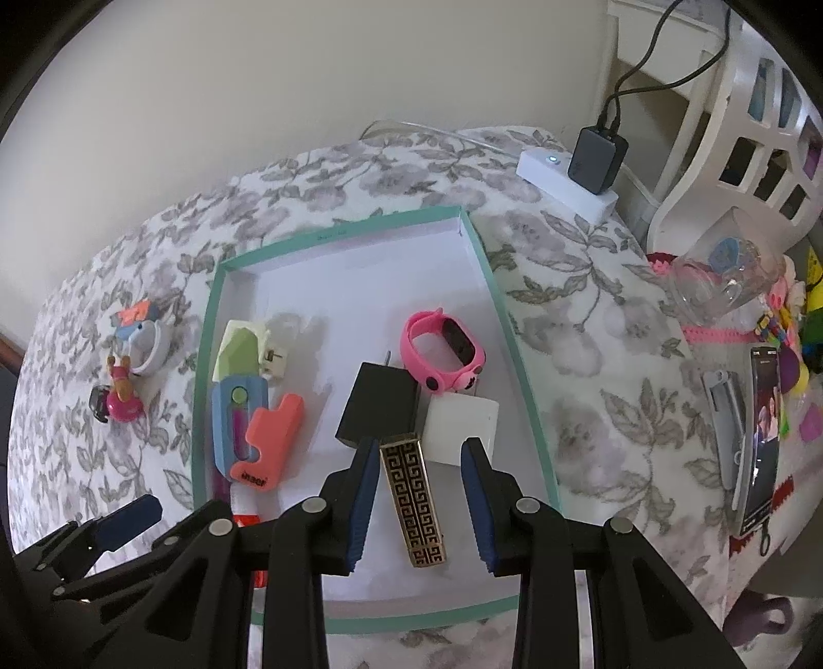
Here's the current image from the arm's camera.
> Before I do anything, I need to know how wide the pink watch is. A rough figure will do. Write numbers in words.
Two inches.
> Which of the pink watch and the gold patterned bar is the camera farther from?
The pink watch.
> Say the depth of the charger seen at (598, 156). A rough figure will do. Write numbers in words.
Nine inches.
